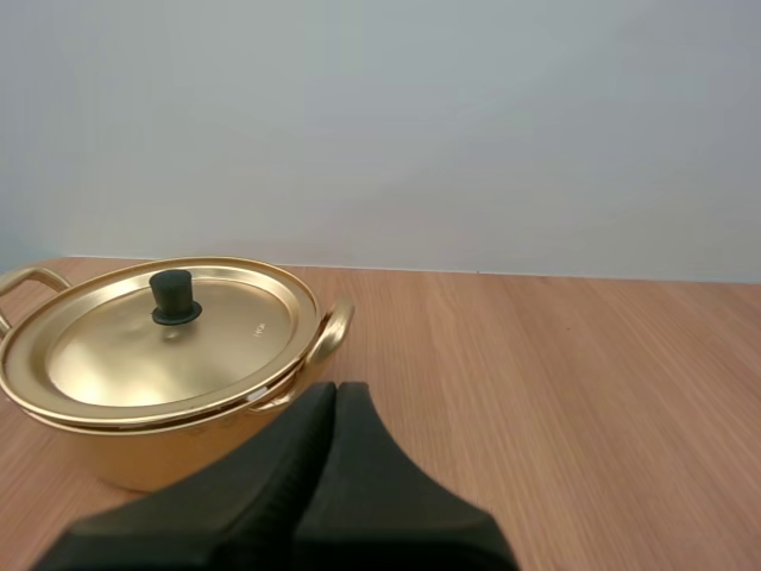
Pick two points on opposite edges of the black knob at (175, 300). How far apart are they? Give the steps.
Real span ≈ 3.2 cm
Edges: (172, 271), (178, 325)
Span in pixels = sqrt((178 - 172)^2 + (325 - 271)^2) = 54 px
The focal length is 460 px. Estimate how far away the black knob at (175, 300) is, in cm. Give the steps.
Depth = focal length * real span / span in pixels = 460 * 3.2 / 54 = 27.3 cm
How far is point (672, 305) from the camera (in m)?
0.475
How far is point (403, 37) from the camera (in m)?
0.394
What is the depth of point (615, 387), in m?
0.357
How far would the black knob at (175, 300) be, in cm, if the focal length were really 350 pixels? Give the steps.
Depth = focal length * real span / span in pixels = 350 * 3.2 / 54 = 20.7 cm
